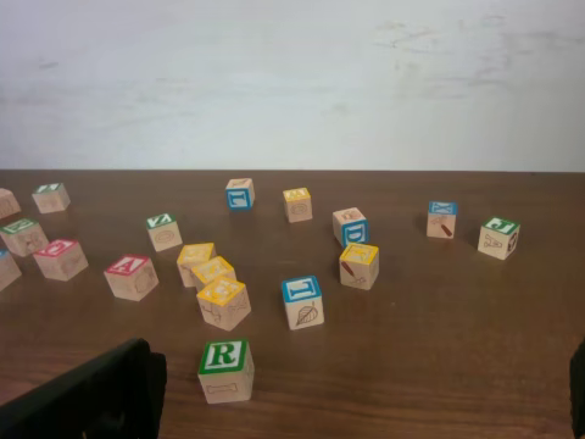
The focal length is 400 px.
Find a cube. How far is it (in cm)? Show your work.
Pixel: (129, 274)
Endpoints: (113, 292), (151, 263)
Size in pixels = sqrt((151 - 113)**2 + (292 - 263)**2) = 48 px
True size ~ 4.4 cm
Depth = focal length * true size / size in pixels = 400 * 4.4 / 48 = 36.7 cm
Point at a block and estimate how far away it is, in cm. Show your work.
Pixel: (224, 373)
Endpoints: (223, 342), (229, 401)
Size in pixels = sqrt((229 - 223)**2 + (401 - 342)**2) = 59 px
True size ~ 4.1 cm
Depth = focal length * true size / size in pixels = 400 * 4.1 / 59 = 27.8 cm
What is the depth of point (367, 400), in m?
0.276
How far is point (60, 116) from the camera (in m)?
0.647
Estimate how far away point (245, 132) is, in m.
0.631
